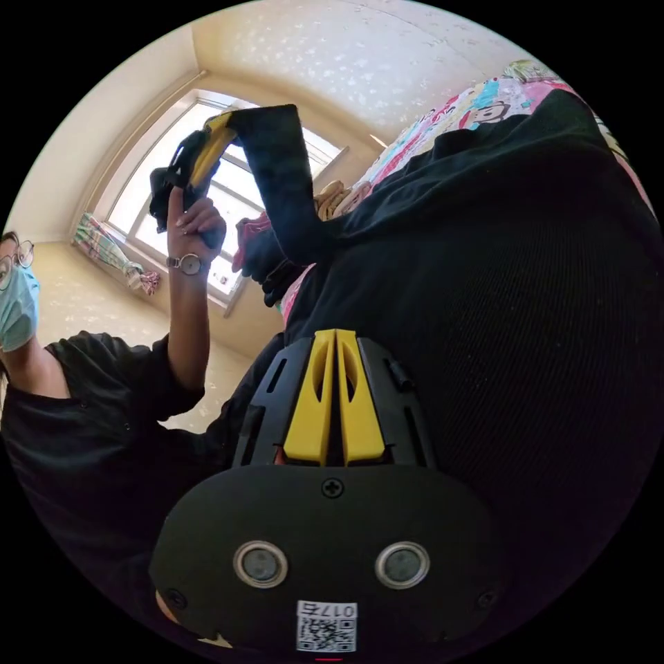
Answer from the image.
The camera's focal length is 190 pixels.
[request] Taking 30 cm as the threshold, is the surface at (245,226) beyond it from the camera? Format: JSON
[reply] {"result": true}
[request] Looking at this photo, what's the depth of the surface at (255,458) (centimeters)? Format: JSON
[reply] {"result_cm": 5.5}
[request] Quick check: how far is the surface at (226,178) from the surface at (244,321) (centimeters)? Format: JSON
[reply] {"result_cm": 128.4}
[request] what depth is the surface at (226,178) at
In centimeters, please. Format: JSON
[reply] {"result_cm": 116.2}
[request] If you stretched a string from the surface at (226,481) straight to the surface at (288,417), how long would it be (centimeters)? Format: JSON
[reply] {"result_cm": 3.2}
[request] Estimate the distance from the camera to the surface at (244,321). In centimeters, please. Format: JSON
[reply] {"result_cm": 149.4}
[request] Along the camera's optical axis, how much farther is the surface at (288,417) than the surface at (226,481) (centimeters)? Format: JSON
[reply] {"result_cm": 2.6}
